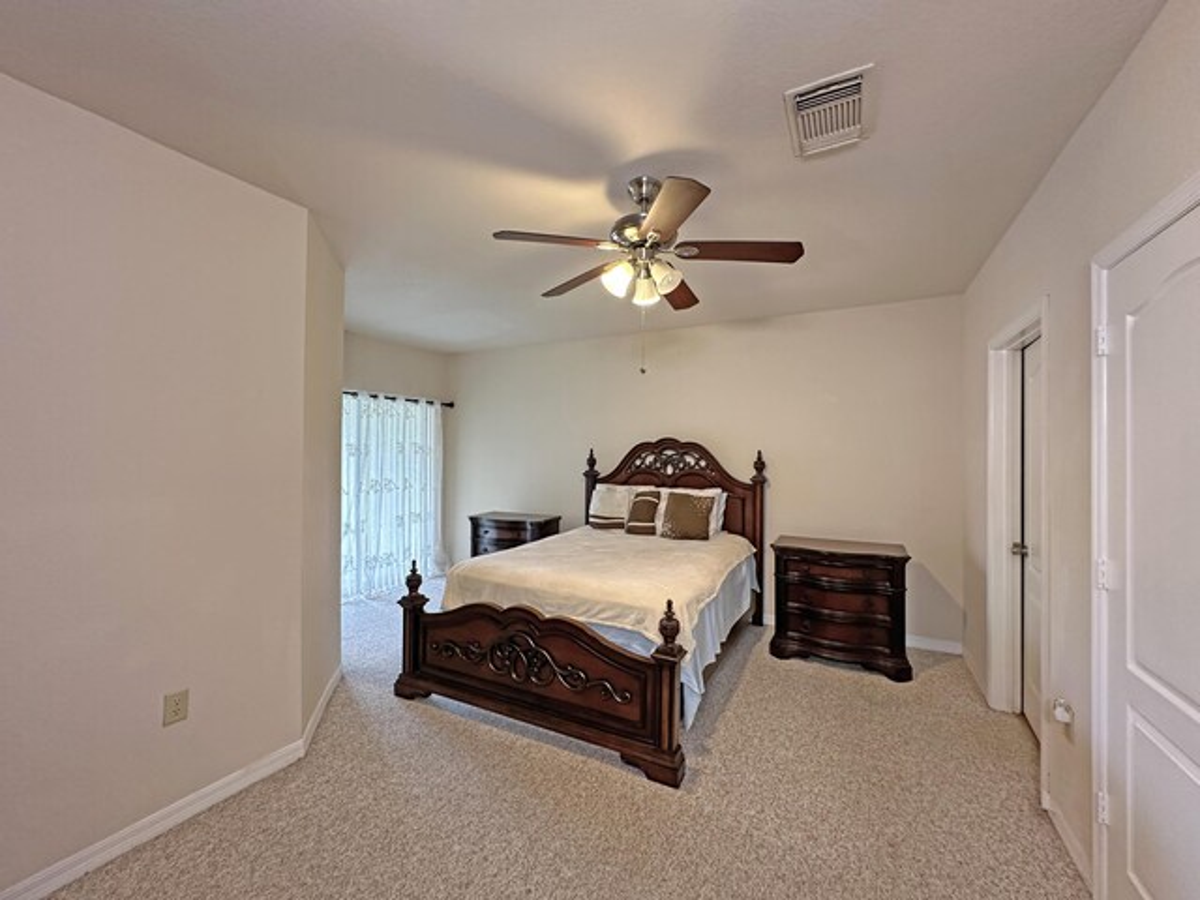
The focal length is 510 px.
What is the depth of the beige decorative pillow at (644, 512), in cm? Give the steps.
Edges: (643, 489), (643, 535)
Physical size ≈ 36.3 cm
Size in the image = 535 − 489 = 46 px
Depth = focal length × physical size ÷ size in the image = 510 × 36.3 ÷ 46 = 402.5 cm
